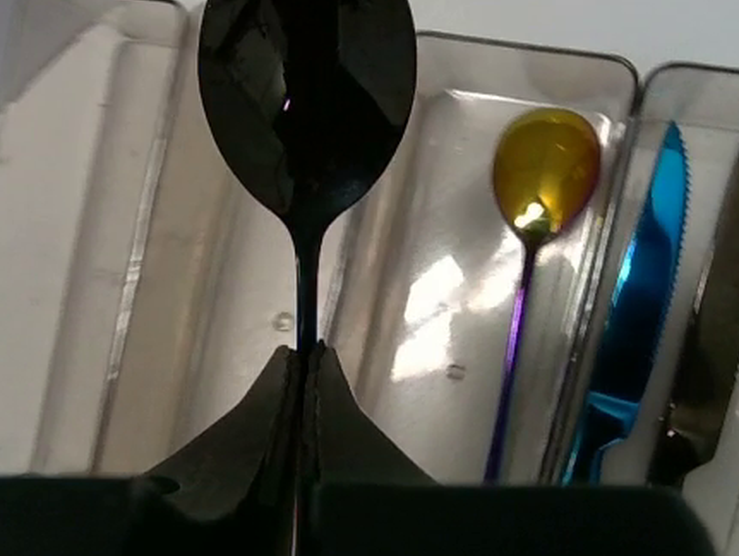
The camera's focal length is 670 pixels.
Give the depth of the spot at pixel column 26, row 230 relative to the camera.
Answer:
11.6 in
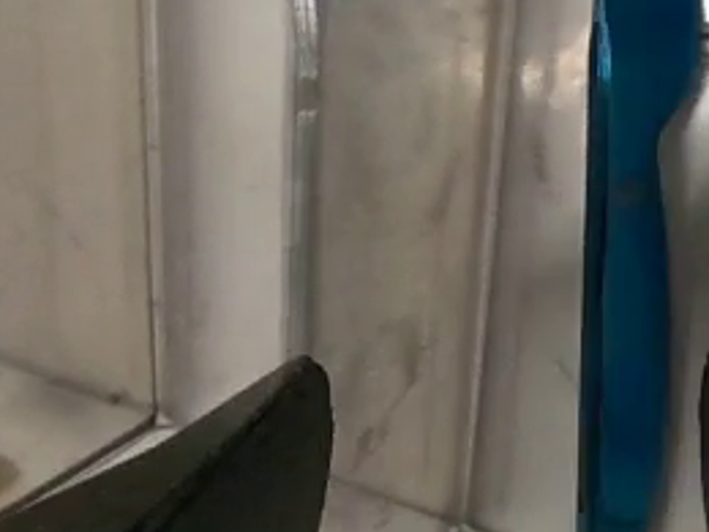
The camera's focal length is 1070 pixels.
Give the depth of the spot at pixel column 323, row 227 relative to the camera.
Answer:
8.8 in
